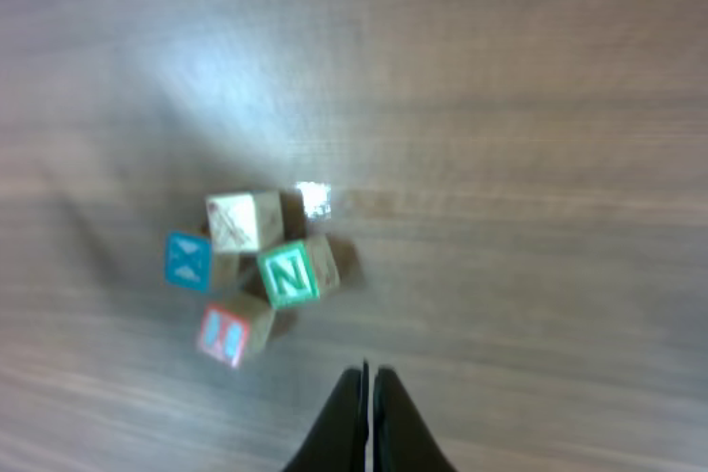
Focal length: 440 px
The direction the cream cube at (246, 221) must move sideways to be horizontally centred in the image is right.
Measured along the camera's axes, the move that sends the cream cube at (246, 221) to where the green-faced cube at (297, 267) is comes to 0.03m right, 0.02m down and 0.00m back.
